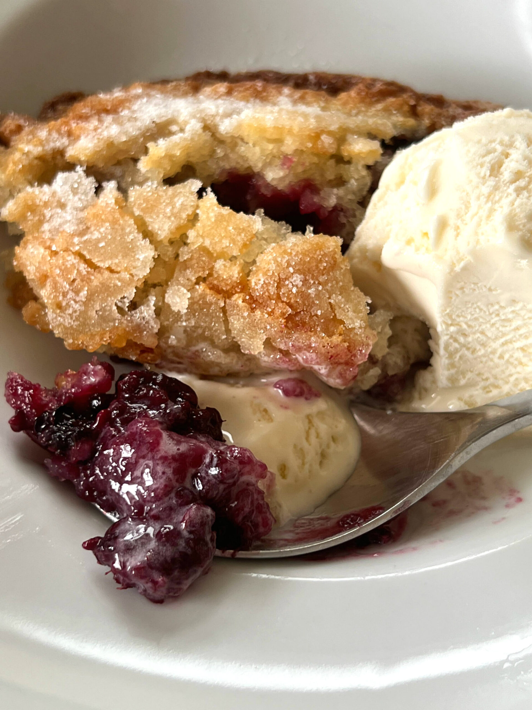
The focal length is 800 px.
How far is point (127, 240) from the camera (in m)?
0.14
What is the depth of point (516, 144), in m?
0.13
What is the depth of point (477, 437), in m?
0.14
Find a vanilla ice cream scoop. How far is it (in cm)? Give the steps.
Location: (288, 436)
Opposite edges: (173, 373), (343, 483)
Size in pixels = sqrt((343 - 173)**2 + (483 - 373)**2) = 202 px
Physical size ~ 3.6 cm
Distance = focal length * physical size / size in pixels = 800 * 3.6 / 202 = 14.3 cm
